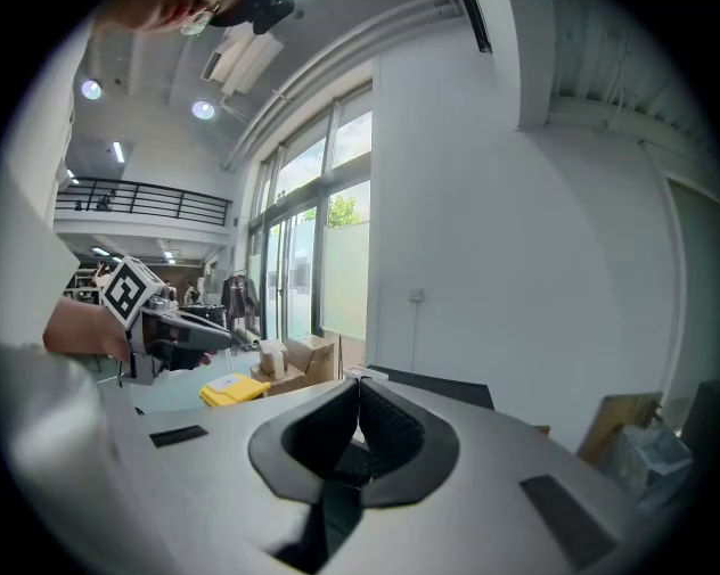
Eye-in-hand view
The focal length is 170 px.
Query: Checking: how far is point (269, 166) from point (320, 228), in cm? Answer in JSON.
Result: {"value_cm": 326}
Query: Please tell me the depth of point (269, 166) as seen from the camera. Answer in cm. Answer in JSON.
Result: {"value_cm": 362}
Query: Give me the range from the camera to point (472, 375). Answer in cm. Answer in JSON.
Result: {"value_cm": 89}
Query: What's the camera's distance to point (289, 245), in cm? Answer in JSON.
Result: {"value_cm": 270}
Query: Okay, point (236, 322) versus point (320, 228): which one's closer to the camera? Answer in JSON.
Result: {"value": "point (320, 228)"}
